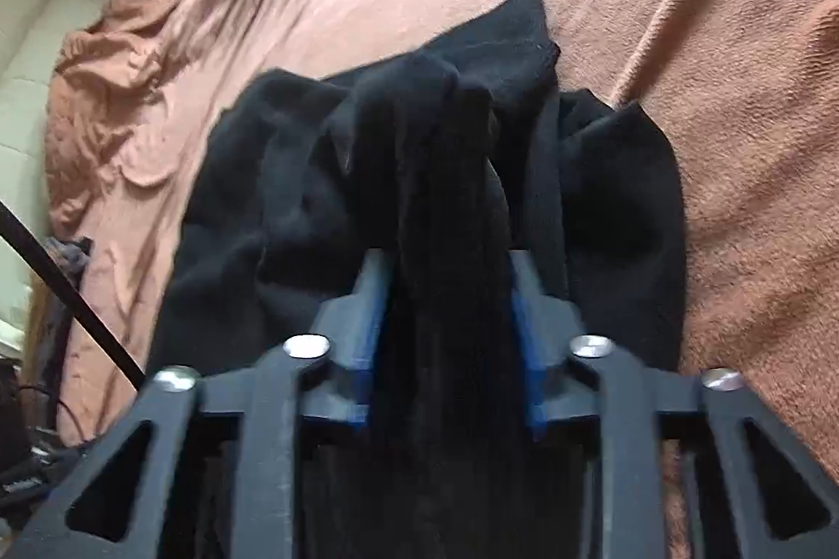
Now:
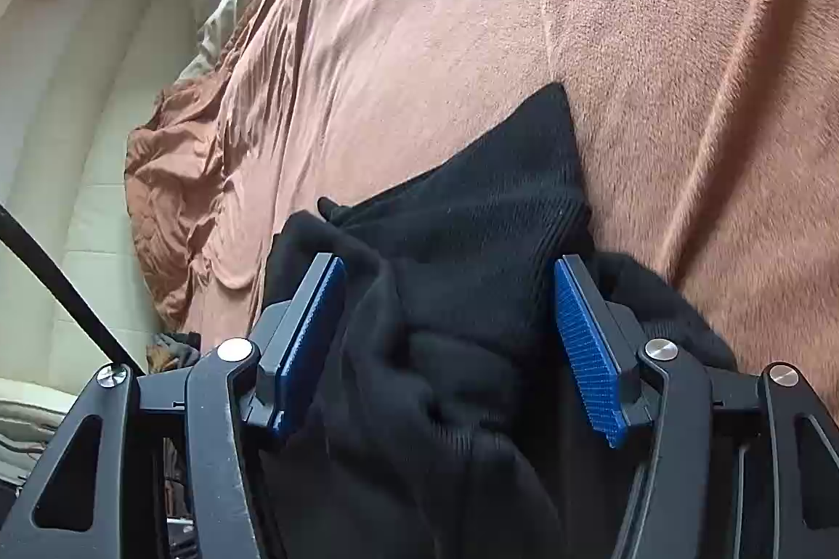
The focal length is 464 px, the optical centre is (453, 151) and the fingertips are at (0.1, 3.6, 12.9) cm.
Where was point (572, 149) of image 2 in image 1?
[543, 32]
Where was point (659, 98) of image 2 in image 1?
[618, 5]
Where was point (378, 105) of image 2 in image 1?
[352, 13]
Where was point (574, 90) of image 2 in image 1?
out of view
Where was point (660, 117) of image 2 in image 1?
[617, 16]
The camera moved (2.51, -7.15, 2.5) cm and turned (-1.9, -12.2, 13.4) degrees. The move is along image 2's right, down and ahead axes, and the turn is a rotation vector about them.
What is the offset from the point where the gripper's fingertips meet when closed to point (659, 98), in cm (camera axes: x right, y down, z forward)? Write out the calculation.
Same point in image 1: (618, 5)
Lens distortion: too large to triangulate
Estimated depth ≈ 13.9 cm
Right of the camera ≈ 6.7 cm
Down from the camera ≈ -1.7 cm
From the fingertips = (right, down, depth) − fingertips = (6.7, -1.7, 13.9) − (0.1, 3.6, 12.9) = (6.6, -5.3, 1.0) cm
Between the fingers? no
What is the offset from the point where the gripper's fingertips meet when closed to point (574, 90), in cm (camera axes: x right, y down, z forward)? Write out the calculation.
Same point in image 1: out of view, so can't triangulate
Estimated depth ≈ 17.2 cm
Right of the camera = (x − centre x) × depth ÷ focal length = (574 − 453) × 17.2 ÷ 464 = 4.5 cm
Down from the camera = (y − centre y) × depth ÷ focal length = (90 − 151) × 17.2 ÷ 464 = -2.3 cm
From the fingertips = (right, down, depth) − fingertips = (4.5, -2.3, 17.2) − (0.1, 3.6, 12.9) = (4.4, -5.9, 4.3) cm
Between the fingers? no
